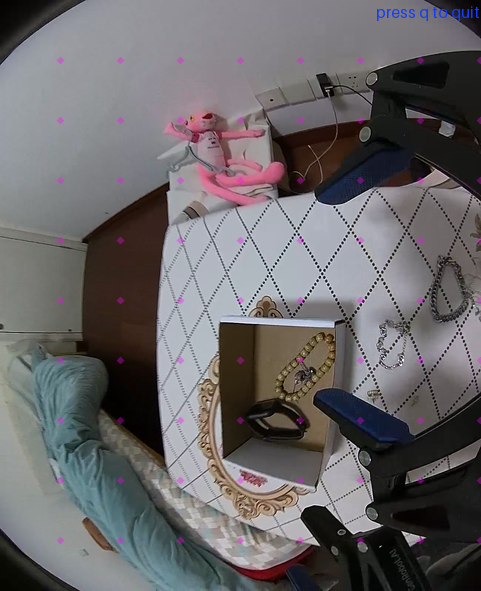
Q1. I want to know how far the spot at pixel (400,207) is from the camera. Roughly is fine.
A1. Approx. 21 cm

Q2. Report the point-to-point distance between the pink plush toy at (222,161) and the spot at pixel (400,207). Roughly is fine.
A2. Approx. 62 cm

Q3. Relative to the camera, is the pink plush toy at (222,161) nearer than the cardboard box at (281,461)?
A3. No

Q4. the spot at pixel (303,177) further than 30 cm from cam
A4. Yes

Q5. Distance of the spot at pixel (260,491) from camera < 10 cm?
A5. No

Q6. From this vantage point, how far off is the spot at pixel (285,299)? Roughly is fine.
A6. Approx. 28 cm

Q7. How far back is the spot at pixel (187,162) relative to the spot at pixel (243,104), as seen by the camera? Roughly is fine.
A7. Approx. 18 cm

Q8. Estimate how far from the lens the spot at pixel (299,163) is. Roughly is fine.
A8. Approx. 74 cm

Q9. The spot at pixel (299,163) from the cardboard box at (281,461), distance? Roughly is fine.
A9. Approx. 88 cm

